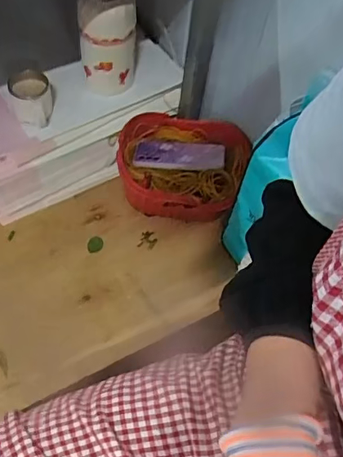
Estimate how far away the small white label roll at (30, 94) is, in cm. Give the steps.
Endpoints: (30, 69), (30, 126)
Physical size: about 9.5 cm
Size in pixels = 126 - 69 = 57 px
Focal length: about 480 px
Depth = focal length * physical size / size in pixels = 480 * 9.5 / 57 = 80.0 cm
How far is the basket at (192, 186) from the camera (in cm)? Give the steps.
Endpoints: (116, 156), (250, 156)
Physical size: about 25.0 cm
Size in pixels = 250 - 116 = 134 px
Depth = focal length * physical size / size in pixels = 480 * 25.0 / 134 = 89.6 cm
